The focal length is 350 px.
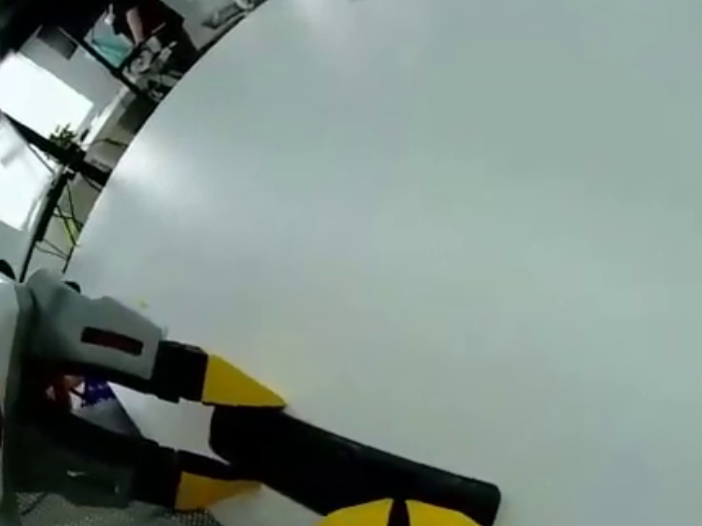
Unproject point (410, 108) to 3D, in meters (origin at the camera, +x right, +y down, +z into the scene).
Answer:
(0.037, -0.109, 0.220)

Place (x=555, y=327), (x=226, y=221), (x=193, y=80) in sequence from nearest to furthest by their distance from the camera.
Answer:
(x=555, y=327) → (x=226, y=221) → (x=193, y=80)

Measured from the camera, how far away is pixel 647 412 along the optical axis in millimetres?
89

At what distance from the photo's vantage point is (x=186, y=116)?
45.2 cm

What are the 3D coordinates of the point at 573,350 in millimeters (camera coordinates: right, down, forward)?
(90, 32, 115)

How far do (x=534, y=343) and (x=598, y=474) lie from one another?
62 mm

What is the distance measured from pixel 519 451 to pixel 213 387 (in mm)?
134

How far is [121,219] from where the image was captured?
1.364 feet

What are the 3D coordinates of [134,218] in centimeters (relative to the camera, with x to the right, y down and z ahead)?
(-28.0, -7.2, 38.4)

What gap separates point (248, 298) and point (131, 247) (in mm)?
246

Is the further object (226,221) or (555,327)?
(226,221)

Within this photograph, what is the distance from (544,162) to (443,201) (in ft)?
0.197

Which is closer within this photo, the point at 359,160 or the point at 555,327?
the point at 555,327

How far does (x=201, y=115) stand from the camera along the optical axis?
415 millimetres

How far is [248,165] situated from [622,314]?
0.922 feet

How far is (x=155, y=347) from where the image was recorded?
5.11 inches

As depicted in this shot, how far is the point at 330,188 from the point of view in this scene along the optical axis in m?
0.217

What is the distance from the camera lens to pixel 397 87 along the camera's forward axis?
23.9 cm

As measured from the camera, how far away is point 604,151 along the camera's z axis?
0.145 metres

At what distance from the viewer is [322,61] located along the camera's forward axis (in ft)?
1.044

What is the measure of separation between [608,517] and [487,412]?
7.1cm

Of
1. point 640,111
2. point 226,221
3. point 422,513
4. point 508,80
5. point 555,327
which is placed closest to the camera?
point 422,513
